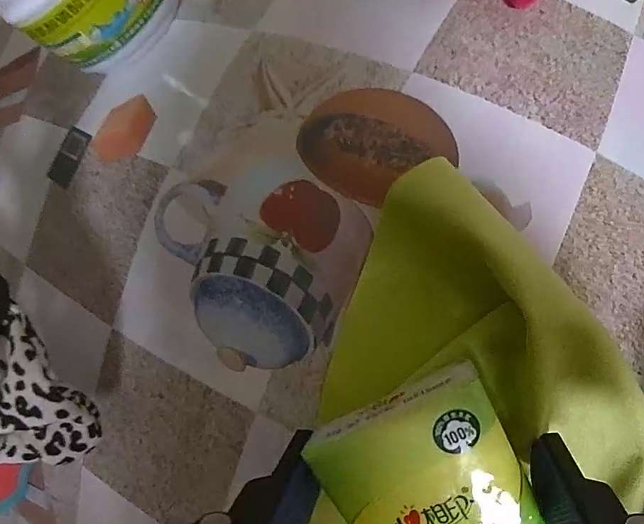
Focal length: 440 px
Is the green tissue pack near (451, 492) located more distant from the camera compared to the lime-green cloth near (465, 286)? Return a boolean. False
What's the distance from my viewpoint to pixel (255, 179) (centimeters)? 14.4 centimeters.
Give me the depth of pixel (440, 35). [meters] 0.137 meters.
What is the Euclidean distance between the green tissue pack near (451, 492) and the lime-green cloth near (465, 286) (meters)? 0.058 meters.
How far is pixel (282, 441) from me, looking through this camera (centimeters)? 13.1 centimeters.
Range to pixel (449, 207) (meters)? 0.116 meters.
